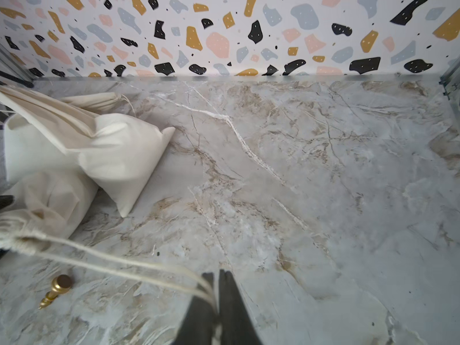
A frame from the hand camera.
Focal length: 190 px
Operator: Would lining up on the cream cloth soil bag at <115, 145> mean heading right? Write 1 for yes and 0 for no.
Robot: 0
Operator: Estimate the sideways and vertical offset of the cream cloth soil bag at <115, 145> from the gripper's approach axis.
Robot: 17.6 cm to the left, 2.2 cm down
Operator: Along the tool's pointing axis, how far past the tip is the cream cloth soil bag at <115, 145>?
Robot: 24.8 cm
